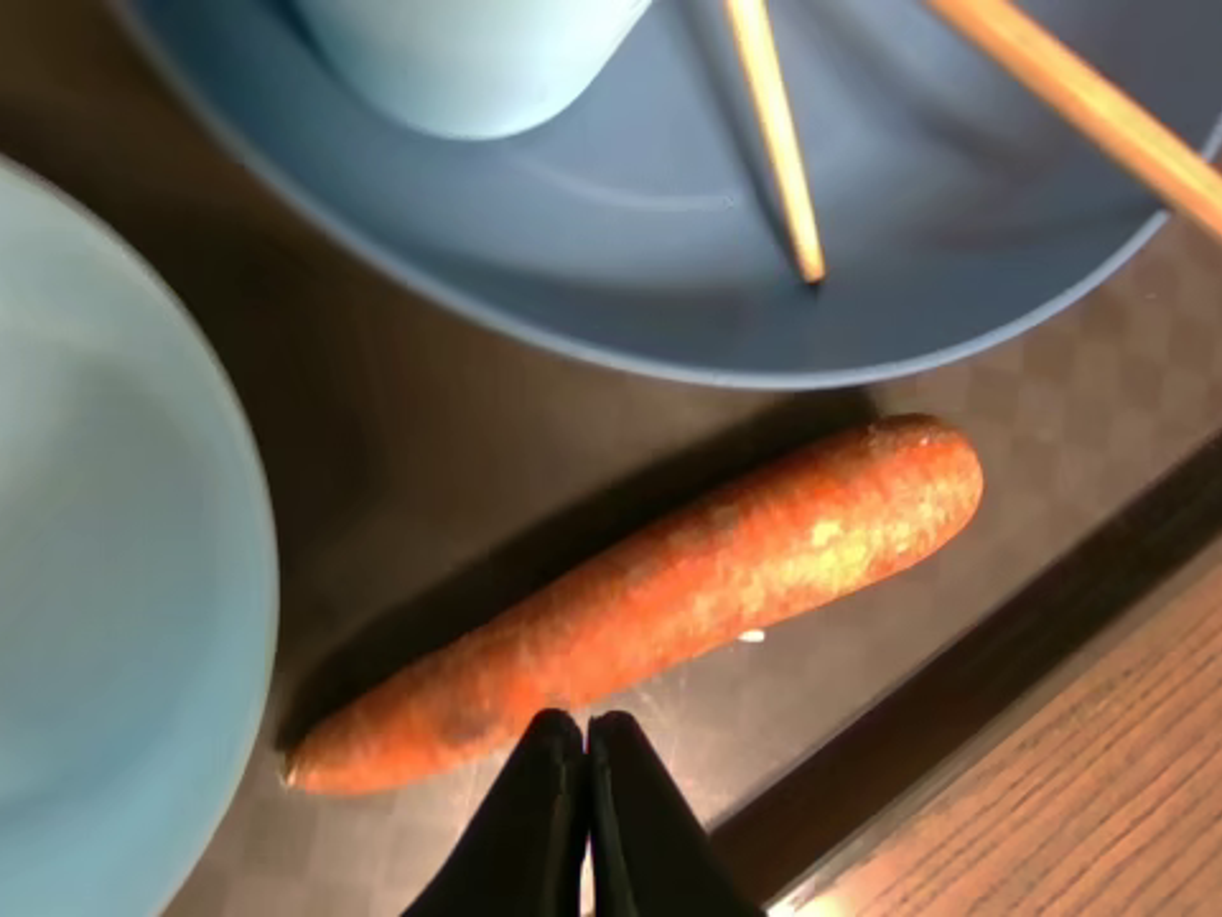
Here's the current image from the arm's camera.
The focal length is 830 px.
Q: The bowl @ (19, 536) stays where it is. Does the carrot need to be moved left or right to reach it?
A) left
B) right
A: A
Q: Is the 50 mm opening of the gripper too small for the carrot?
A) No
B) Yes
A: A
